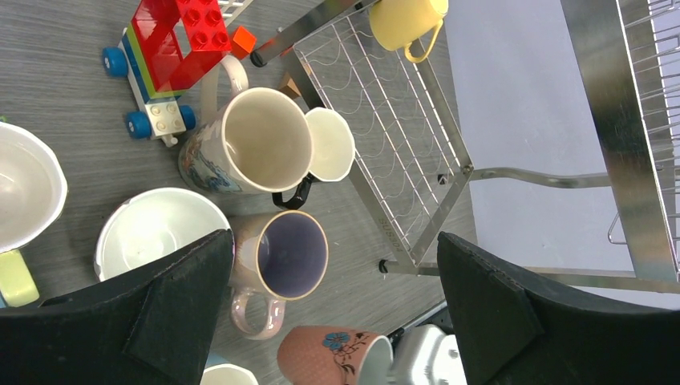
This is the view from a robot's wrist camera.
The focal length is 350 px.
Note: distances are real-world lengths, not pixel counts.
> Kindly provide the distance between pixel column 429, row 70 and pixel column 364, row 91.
I get 0.130 m.
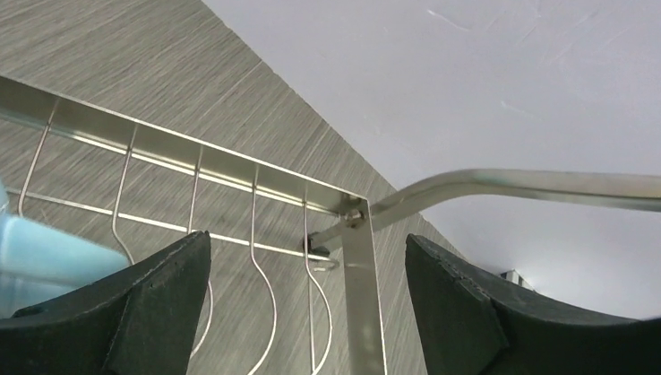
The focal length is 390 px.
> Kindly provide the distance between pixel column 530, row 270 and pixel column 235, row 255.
I get 0.375 m.
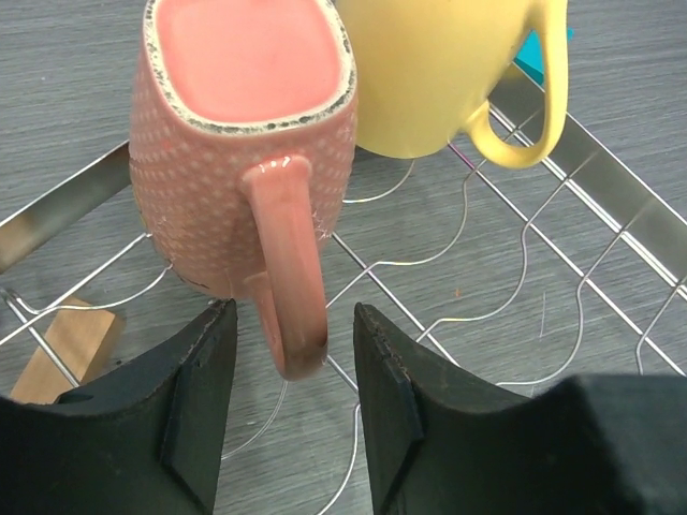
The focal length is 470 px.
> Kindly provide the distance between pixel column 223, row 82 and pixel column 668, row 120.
I get 0.370 m.
